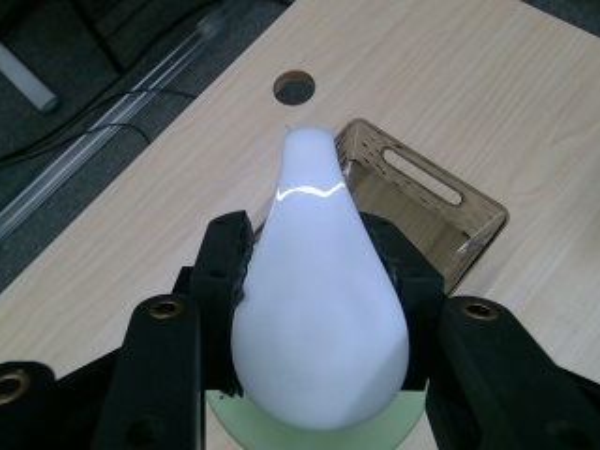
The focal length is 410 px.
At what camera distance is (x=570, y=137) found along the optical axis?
445 millimetres

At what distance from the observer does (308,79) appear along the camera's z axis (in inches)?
19.13

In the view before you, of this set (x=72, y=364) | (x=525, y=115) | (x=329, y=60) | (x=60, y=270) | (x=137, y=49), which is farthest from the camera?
(x=137, y=49)

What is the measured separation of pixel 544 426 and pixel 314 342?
0.036m

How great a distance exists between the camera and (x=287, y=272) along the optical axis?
86mm

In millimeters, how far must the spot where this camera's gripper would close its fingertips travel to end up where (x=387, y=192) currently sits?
333

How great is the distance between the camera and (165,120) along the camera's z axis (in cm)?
119.9

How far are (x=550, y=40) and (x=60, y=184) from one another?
1.202 metres

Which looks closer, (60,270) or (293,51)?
(60,270)

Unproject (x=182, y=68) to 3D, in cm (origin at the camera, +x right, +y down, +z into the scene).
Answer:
(-37.2, -49.5, 125.4)

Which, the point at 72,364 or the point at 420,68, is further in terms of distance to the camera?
the point at 420,68

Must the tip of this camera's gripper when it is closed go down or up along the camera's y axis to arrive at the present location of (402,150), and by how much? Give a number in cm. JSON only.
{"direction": "up", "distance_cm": 7.3}

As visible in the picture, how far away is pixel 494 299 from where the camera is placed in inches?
15.59

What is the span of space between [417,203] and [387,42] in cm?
20.7

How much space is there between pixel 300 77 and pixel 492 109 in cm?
21.4

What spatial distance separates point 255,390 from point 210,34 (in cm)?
140.2

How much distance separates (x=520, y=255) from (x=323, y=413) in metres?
0.391

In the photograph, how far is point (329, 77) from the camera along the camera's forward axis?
482mm

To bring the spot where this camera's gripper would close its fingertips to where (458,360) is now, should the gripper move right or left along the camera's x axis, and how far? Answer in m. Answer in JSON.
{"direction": "right", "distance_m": 0.026}

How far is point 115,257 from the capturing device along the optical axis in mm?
425

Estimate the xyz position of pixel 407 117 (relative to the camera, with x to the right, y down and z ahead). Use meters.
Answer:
(0.117, -0.119, 0.461)

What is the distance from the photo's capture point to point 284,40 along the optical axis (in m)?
0.503

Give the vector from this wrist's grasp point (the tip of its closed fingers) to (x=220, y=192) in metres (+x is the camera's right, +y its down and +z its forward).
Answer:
(-0.088, -0.044, 0.329)

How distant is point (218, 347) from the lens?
0.080 meters

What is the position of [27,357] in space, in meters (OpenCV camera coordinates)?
(-0.283, 0.137, 0.395)

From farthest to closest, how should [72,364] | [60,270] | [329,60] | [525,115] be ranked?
[329,60] → [525,115] → [60,270] → [72,364]

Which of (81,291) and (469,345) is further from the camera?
(81,291)
